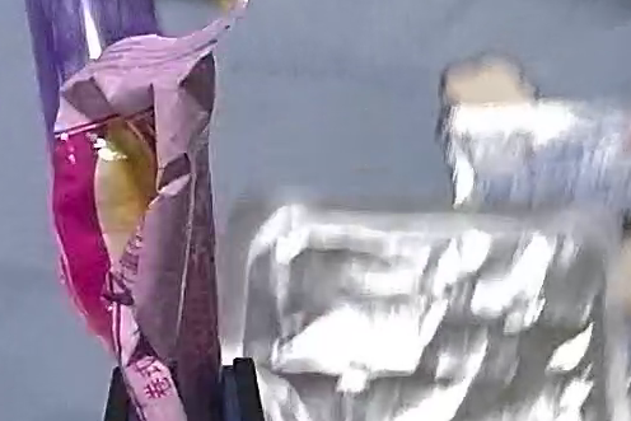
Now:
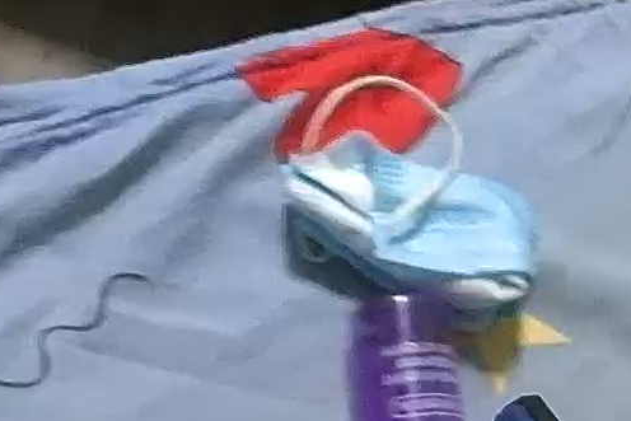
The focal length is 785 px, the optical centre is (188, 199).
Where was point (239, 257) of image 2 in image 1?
out of view
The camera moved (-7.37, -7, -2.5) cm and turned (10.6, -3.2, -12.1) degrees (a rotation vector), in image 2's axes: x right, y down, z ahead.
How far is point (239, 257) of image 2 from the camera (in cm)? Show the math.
Match in image 1: out of view, so can't triangulate
Estimated depth ≈ 26.7 cm
